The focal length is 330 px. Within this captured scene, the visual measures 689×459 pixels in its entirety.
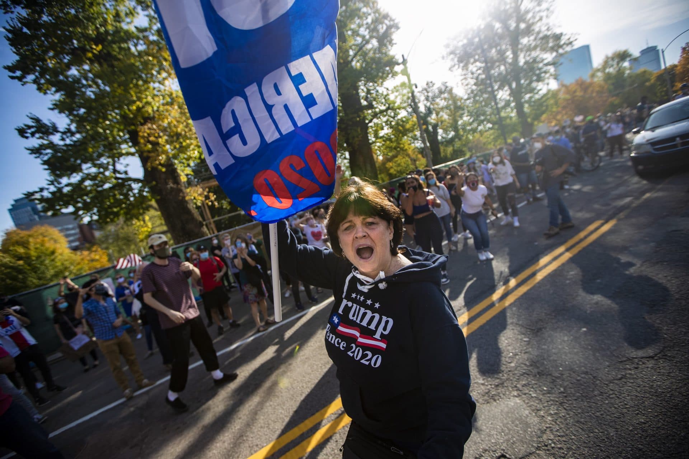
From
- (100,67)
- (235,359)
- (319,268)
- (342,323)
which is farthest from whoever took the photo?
(100,67)

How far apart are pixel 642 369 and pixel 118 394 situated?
681cm

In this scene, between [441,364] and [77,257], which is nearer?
[441,364]

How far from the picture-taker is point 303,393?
3.72 meters

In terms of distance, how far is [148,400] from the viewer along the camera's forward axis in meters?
4.71

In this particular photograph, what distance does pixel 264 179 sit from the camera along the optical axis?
1820 millimetres

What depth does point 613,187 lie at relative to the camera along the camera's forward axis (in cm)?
898

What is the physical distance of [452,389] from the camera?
121 centimetres

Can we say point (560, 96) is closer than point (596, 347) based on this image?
No

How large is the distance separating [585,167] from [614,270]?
11.0 m

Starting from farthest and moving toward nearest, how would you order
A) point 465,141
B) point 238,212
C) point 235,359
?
point 465,141
point 238,212
point 235,359

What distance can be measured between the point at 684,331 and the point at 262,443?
407 cm

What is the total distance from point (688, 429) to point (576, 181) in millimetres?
11069

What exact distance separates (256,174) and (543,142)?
7.29 metres

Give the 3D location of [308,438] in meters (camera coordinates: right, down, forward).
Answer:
(-0.33, 1.93, 3.04)

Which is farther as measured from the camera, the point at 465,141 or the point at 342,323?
the point at 465,141

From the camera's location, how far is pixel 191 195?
49.4 feet

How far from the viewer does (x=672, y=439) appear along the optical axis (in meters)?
2.12

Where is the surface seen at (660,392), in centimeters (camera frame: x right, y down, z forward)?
(238, 123, 247)

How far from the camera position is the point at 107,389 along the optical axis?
18.7 feet

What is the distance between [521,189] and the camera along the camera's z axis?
11.1 metres

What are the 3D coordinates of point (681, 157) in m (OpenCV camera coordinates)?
(7.42, -1.59, 7.25)

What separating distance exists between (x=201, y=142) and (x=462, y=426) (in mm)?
1742
